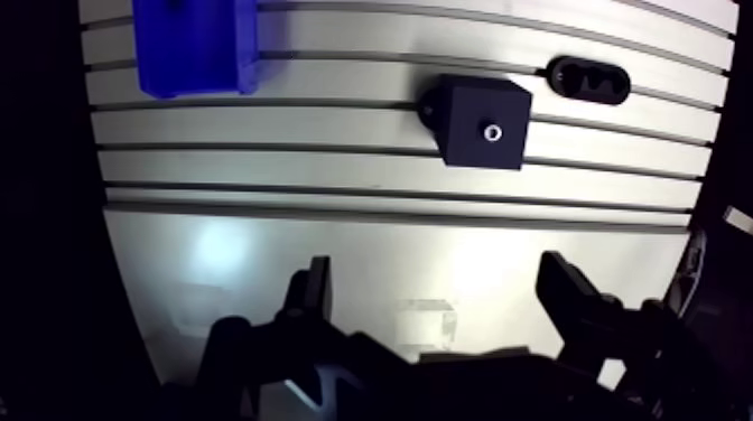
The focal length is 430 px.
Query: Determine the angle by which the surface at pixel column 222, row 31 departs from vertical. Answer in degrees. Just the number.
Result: 89
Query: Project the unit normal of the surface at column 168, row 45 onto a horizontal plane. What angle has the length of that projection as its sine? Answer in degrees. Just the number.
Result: 85
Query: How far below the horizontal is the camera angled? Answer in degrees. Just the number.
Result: 65
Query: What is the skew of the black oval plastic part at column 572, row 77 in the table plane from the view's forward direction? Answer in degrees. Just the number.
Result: 86
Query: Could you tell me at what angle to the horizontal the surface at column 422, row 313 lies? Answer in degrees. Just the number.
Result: 0
